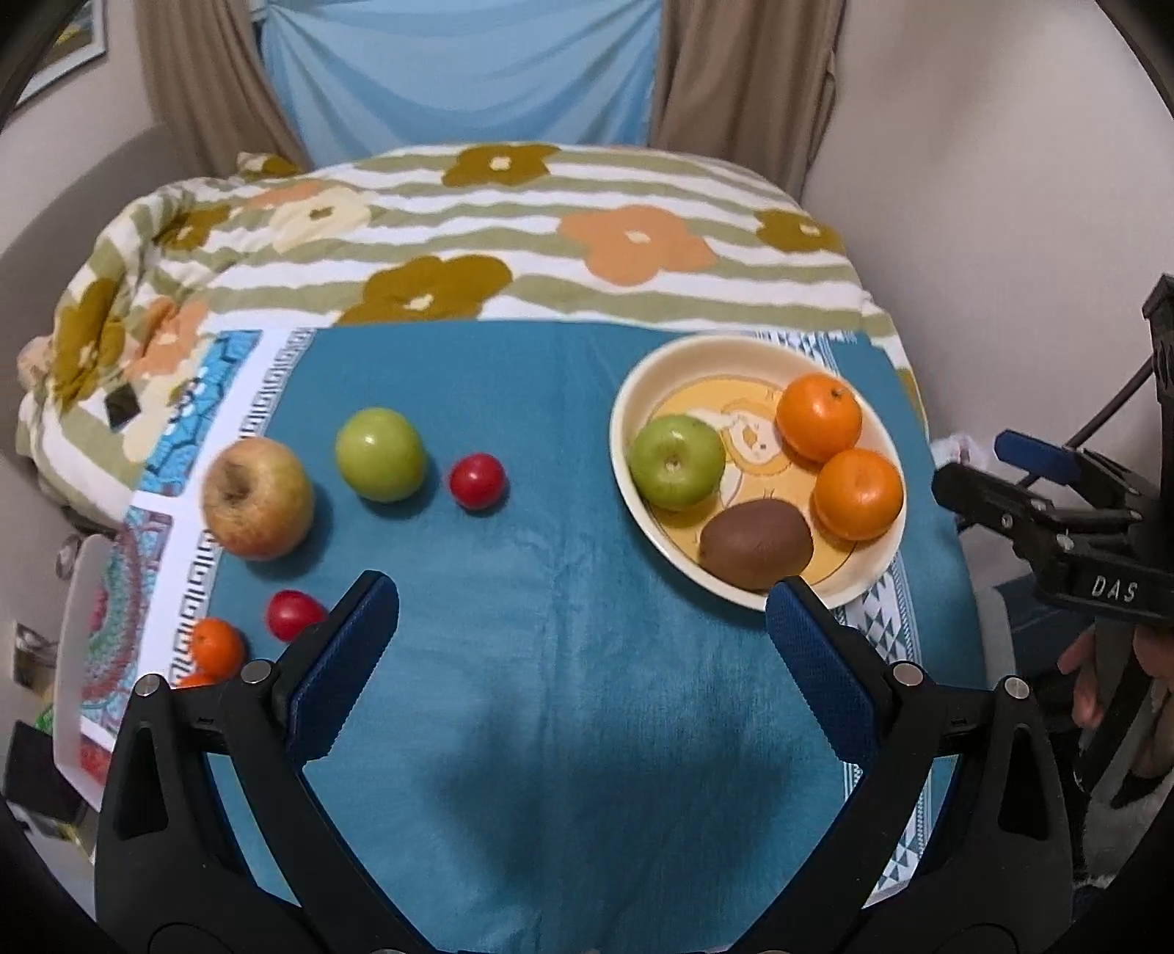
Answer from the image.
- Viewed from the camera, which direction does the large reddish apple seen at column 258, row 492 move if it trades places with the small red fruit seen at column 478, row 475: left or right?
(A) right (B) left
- A
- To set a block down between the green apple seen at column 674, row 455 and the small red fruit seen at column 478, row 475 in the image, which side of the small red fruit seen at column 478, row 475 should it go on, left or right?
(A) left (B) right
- B
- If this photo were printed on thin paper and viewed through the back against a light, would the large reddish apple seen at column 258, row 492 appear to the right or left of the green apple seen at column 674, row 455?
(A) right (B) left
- A
